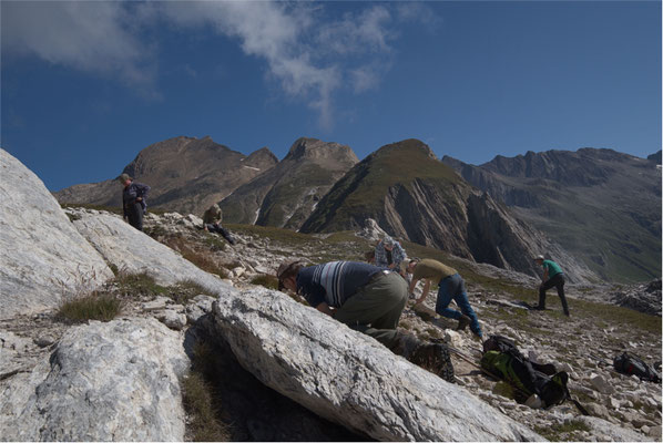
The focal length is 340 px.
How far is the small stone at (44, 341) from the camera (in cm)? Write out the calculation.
Edge pixels: (34, 343), (54, 339)
Actual size ≈ 26.2 cm
Size in the image = √((54 − 34)² + (343 − 339)²) = 20 px
Distance = focal length × actual size / size in the image = 340 × 26.2 / 20 = 445.4 cm
